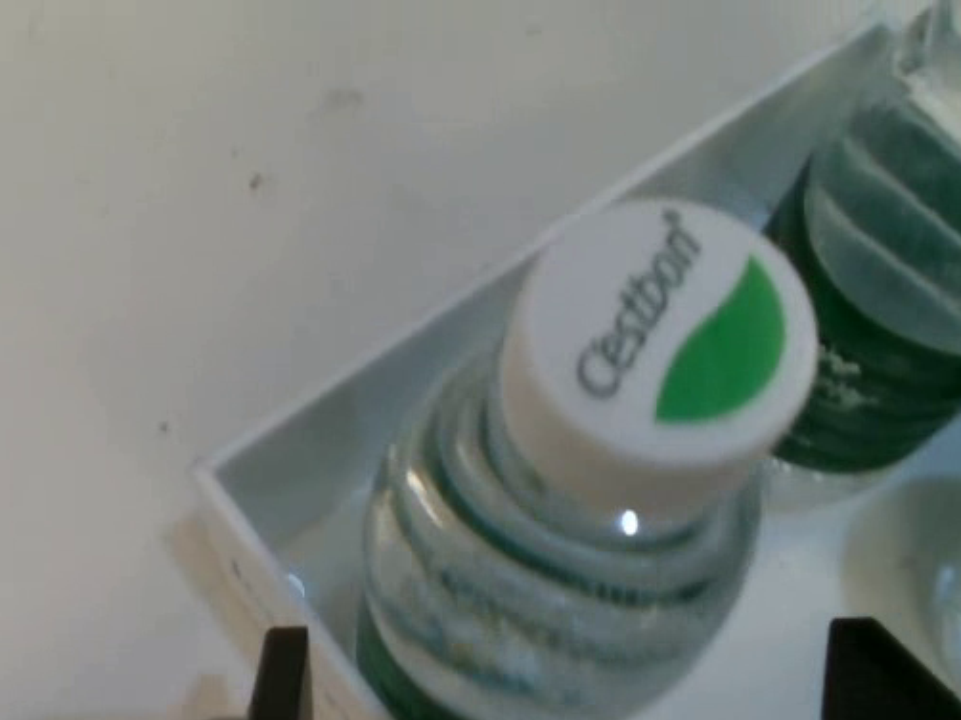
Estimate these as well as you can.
breadth of the cap: 31 millimeters
measured depth of the cap: 123 millimeters
